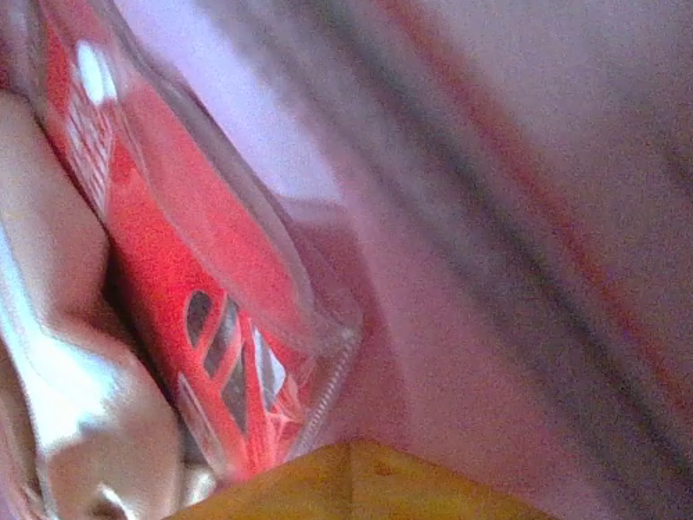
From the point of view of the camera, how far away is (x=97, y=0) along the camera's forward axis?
0.348ft

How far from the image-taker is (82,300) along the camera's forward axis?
0.124 meters

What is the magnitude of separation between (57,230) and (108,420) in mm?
44

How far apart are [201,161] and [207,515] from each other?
0.057 meters

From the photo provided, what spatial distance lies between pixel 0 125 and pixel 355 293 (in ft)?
0.336

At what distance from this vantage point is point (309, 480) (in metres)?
0.076

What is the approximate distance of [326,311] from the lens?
9.0 centimetres

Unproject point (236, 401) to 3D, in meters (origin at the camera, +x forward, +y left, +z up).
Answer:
(0.109, 0.022, -0.029)

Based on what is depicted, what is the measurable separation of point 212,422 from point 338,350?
0.141 ft

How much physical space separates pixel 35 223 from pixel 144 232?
2.8 centimetres

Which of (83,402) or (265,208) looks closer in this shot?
(265,208)

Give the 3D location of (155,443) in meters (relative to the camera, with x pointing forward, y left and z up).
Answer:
(0.119, 0.042, -0.040)

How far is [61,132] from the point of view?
0.129 m

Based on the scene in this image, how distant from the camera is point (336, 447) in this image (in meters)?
0.088

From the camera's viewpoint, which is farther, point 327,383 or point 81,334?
point 81,334

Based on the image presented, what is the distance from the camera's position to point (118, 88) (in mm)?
107

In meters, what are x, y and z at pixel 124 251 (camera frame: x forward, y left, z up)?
(0.124, 0.051, 0.002)

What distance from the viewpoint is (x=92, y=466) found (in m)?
0.117

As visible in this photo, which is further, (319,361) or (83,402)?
(83,402)

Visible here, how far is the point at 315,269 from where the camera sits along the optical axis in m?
0.091

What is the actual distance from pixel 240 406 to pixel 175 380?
2.3cm
